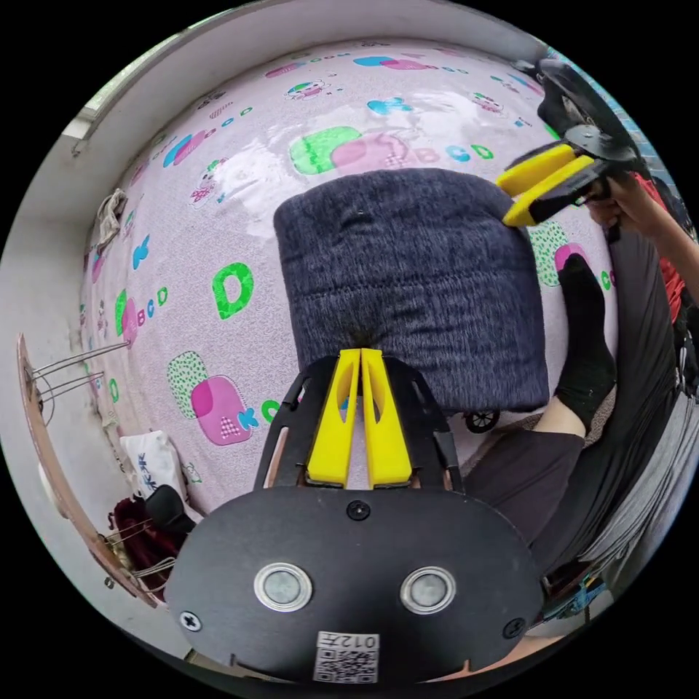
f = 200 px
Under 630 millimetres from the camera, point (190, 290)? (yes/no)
Yes.
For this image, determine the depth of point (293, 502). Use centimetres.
Somewhere near 4.8 centimetres.
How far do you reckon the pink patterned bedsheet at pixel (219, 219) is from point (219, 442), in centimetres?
About 43.2 centimetres.
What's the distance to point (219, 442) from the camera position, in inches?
It's 13.2 inches away.
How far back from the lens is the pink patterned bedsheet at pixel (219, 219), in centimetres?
Looks like 29.0 centimetres.
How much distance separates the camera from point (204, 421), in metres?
Point (204, 421) sits about 0.335 metres away.
